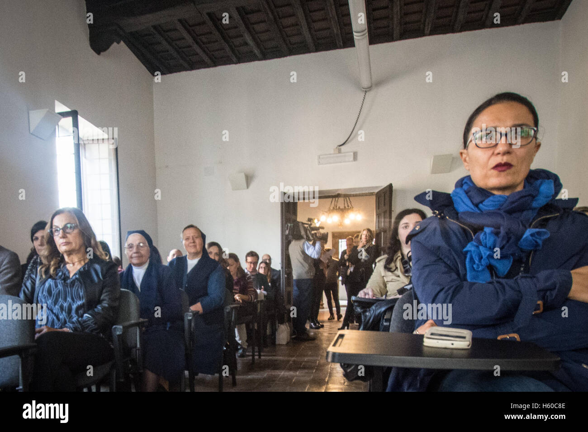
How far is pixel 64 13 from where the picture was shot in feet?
14.8

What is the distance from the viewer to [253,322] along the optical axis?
13.5ft

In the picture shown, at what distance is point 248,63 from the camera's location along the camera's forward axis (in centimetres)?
667

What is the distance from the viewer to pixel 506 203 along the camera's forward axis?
41.4 inches

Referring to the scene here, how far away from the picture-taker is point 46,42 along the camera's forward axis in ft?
13.6

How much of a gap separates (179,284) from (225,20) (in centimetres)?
441

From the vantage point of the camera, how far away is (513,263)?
105cm

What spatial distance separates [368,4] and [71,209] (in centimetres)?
506

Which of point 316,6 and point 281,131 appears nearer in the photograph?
point 316,6

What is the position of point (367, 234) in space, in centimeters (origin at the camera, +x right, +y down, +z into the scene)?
(115, 29, 554)

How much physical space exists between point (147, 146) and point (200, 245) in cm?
390

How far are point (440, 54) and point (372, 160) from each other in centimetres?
208

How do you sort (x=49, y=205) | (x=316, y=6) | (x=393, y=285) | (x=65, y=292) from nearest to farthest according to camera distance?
(x=65, y=292)
(x=393, y=285)
(x=49, y=205)
(x=316, y=6)

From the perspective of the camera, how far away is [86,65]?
490 cm

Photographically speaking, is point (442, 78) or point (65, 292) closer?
point (65, 292)

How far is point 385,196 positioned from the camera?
227 inches

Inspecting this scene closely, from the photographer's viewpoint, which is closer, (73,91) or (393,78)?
(73,91)

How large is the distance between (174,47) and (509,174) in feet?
21.4

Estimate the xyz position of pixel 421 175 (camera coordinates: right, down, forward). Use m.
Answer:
(2.11, -0.68, 5.85)

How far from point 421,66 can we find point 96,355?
20.1ft

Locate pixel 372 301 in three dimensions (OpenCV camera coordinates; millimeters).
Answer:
(568, 623, 2572)

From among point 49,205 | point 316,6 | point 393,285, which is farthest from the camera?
point 316,6

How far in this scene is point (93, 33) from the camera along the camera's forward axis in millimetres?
5008
